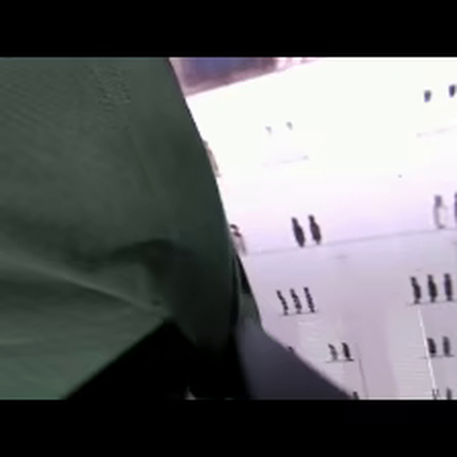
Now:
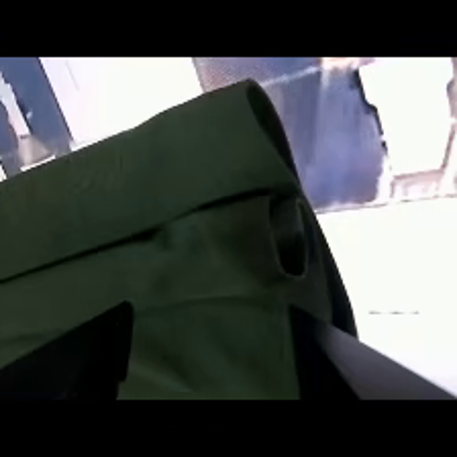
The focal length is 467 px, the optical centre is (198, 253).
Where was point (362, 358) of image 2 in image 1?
on the gripper
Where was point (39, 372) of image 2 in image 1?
on the gripper
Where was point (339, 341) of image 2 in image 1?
on the gripper
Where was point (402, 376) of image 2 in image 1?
on the gripper
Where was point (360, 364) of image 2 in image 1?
on the gripper
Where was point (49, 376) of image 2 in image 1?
on the gripper
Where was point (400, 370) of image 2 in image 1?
on the gripper
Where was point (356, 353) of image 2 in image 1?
on the gripper
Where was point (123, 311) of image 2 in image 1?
on the gripper
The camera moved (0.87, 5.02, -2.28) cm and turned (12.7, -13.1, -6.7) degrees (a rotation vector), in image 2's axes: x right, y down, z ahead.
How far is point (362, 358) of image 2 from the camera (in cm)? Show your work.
In image 1: it moves with the camera, so can't triangulate
Estimated depth ≈ 12.1 cm
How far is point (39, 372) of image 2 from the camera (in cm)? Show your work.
In image 1: it moves with the camera, so can't triangulate
Estimated depth ≈ 10.9 cm
